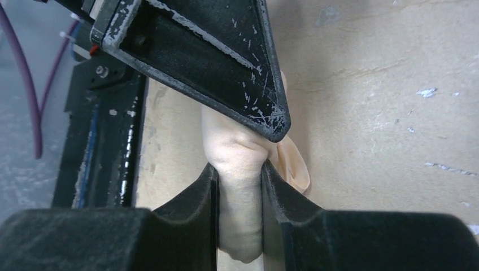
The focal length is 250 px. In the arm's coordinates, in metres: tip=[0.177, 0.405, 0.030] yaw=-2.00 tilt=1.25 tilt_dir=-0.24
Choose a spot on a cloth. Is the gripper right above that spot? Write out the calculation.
Cloth: pixel (238, 149)
Going straight down, the gripper lands at: (241, 164)
Error right in the picture ≈ 0.012 m
Error up in the picture ≈ 0.003 m
Picture right, in the arm's axes = (cos(yaw), sin(yaw)) = (cos(-2.00), sin(-2.00)) = (-0.416, -0.909)
Picture up, in the arm's axes = (-sin(yaw), cos(yaw)) = (0.909, -0.416)
Move = error right * picture right + error up * picture up = 0.012 * (-0.416, -0.909) + 0.003 * (0.909, -0.416) = (-0.002, -0.012) m
New position = tip + move = (0.177, 0.405) + (-0.002, -0.012) = (0.175, 0.393) m
Distance to move = sqrt((-0.002)^2 + (-0.012)^2) = 0.012 m
Lined up (within 0.02 m)? 0.012 < 0.02, so yes
